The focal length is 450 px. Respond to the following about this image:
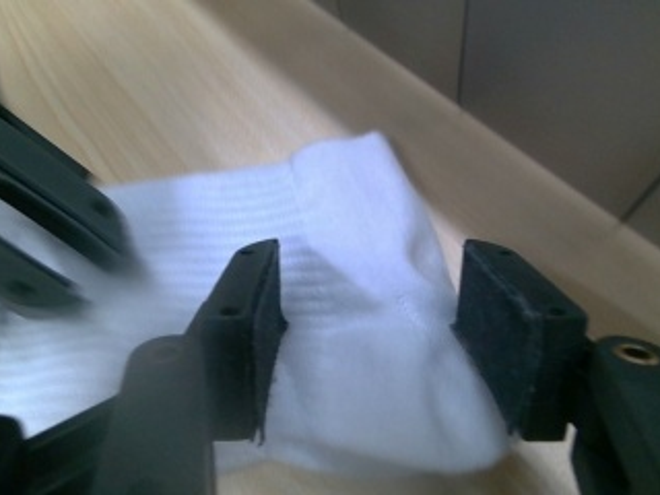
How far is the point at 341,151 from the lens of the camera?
13.4 cm

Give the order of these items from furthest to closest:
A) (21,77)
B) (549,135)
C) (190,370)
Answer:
(21,77) > (549,135) > (190,370)

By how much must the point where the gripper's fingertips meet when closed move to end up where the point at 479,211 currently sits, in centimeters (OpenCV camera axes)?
(3.4, -1.7, 1.8)

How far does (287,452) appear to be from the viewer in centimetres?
9.9

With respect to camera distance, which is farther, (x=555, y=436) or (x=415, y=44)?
(x=415, y=44)

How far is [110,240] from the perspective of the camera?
10.3 centimetres

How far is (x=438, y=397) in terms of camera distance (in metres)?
0.089

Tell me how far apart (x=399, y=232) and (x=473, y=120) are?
0.056 metres

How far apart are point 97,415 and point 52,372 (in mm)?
77

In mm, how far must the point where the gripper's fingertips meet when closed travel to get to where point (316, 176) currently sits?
34

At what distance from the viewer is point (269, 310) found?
0.274ft

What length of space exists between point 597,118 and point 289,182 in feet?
0.262

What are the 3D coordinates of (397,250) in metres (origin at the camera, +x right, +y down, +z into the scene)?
(0.016, 0.001, 0.106)

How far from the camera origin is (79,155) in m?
0.167

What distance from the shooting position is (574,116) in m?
0.106

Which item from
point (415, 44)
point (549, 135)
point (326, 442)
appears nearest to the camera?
point (326, 442)

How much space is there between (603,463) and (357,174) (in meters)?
0.087

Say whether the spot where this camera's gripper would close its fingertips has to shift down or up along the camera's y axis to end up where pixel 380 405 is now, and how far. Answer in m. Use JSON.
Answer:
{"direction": "down", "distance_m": 0.026}

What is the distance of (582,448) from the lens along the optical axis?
0.067 meters

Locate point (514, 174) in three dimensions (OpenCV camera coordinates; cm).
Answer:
(5.5, -2.2, 13.2)

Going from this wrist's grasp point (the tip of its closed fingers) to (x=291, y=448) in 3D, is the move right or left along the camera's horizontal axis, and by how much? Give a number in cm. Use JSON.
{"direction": "left", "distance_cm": 1.8}

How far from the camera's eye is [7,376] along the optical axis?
0.125m

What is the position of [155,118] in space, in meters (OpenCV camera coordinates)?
(-0.066, -0.049, 0.168)

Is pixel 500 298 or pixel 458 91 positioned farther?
pixel 458 91

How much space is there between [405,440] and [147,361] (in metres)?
0.053

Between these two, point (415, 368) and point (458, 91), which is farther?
point (458, 91)
